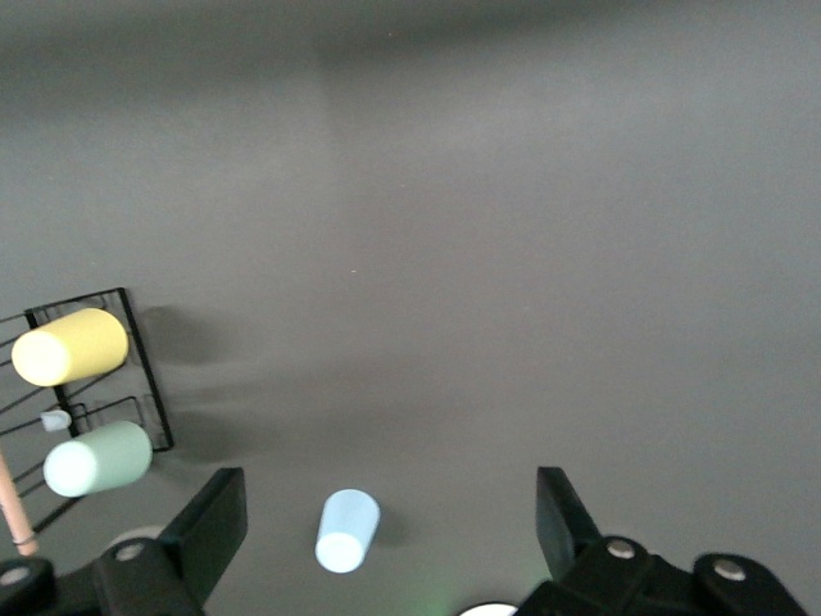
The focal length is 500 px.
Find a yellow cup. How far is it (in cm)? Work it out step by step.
Position in the image: (84, 343)
Opposite edges: (59, 318), (79, 378)
Apparent size = √((79 − 59)² + (378 − 318)²) = 63 px
Physical size ≈ 6.5 cm
Distance from the camera = focal length × physical size ÷ apparent size = 500 × 6.5 ÷ 63 = 51.6 cm
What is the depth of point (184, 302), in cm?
62.8
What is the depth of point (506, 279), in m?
0.604
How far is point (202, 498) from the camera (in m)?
0.129
